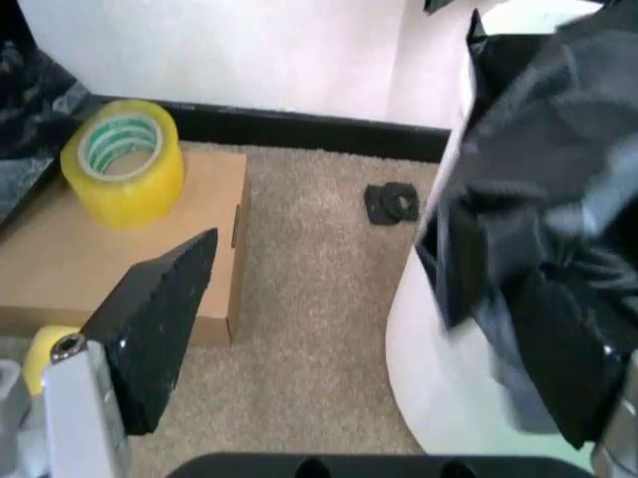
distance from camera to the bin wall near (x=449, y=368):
247 mm
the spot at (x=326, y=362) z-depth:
379 mm
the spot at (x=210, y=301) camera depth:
340 mm
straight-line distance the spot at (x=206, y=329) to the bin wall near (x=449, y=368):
245 mm
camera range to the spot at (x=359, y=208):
487 mm
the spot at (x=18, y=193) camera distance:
322 mm
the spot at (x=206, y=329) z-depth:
352 mm
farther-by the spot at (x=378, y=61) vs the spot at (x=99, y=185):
96 mm
